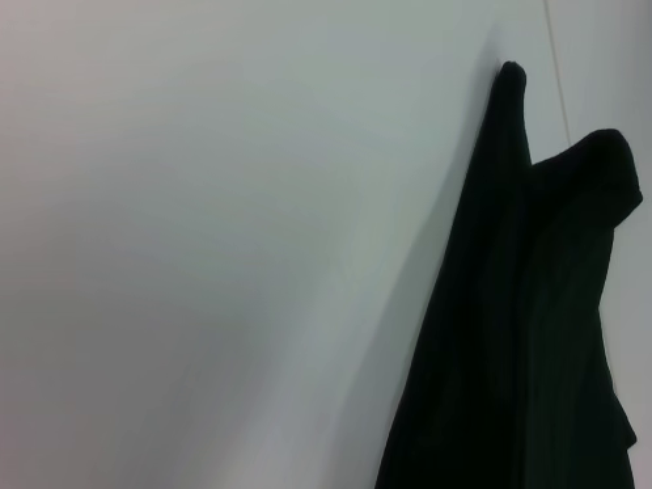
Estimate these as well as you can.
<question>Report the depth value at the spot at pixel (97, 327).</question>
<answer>roughly 128 millimetres</answer>
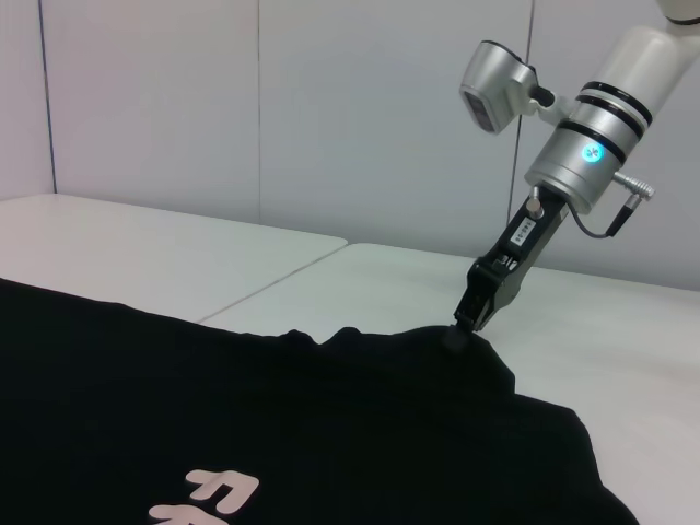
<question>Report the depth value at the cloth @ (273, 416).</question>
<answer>roughly 453 millimetres</answer>
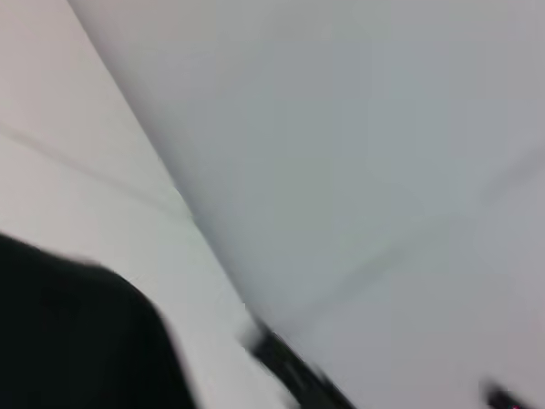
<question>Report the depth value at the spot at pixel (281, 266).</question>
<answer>roughly 797 millimetres</answer>
